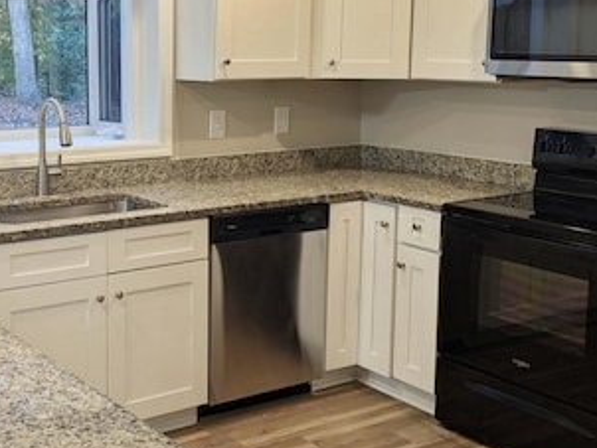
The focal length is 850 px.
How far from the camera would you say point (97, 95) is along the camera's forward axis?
372cm

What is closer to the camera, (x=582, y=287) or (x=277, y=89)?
(x=582, y=287)

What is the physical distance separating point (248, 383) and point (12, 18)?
1.79 metres

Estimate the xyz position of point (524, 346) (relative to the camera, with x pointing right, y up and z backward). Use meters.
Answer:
(0.77, -0.42, -3.13)

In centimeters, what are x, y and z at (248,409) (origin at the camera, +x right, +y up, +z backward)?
(-21, -75, -352)

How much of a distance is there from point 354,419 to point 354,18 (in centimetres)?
168

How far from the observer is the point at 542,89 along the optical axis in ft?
11.9

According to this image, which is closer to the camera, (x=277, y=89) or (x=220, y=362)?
(x=220, y=362)

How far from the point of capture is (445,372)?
3425mm

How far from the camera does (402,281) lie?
11.6ft

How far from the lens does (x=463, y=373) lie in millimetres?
3364

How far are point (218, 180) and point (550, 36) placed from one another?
4.83 ft

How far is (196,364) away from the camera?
3.28 metres

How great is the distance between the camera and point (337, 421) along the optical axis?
3.48m

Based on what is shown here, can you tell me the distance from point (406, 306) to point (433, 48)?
1085 mm

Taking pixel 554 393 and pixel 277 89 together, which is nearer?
pixel 554 393

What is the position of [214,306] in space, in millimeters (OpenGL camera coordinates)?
(-327, -318, -3280)

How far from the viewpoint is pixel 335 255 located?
359 cm

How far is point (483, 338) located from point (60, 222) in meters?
1.59

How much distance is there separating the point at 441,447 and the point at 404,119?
1566mm

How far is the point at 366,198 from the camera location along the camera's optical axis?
3603 mm
